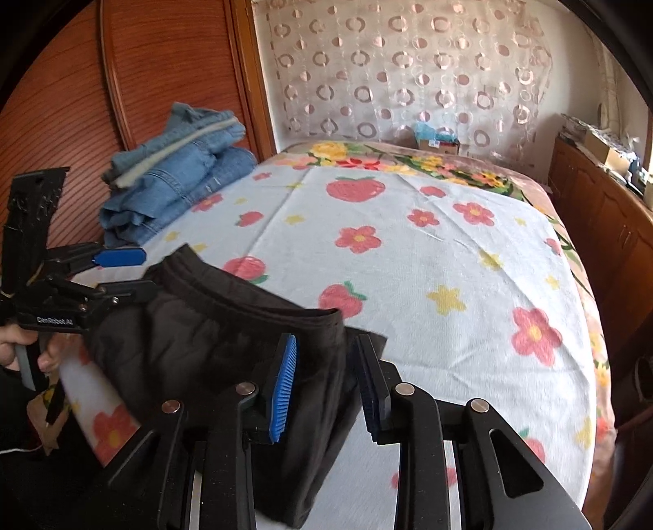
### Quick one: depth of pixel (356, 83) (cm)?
148.0 cm.

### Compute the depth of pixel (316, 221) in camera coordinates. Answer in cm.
30.4 cm.

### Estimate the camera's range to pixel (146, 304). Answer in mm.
188 mm.

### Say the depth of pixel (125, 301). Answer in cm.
17.6 cm.

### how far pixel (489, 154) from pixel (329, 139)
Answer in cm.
130.3 cm.

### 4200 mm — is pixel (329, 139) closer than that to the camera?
Yes.

